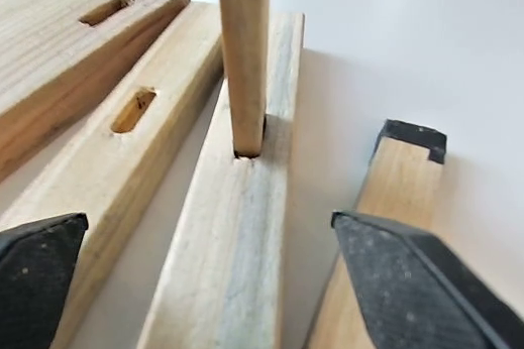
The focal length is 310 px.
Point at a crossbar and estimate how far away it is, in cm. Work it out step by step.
Position in the image: (243, 42)
Edge pixels: (222, 50), (267, 50)
Span in pixels = 267 - 222 = 45 px
Actual span: about 1.1 cm
Depth = focal length * actual span / span in pixels = 310 * 1.1 / 45 = 7.6 cm
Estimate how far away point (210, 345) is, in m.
0.076
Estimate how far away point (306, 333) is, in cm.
10.0
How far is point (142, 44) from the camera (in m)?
0.174
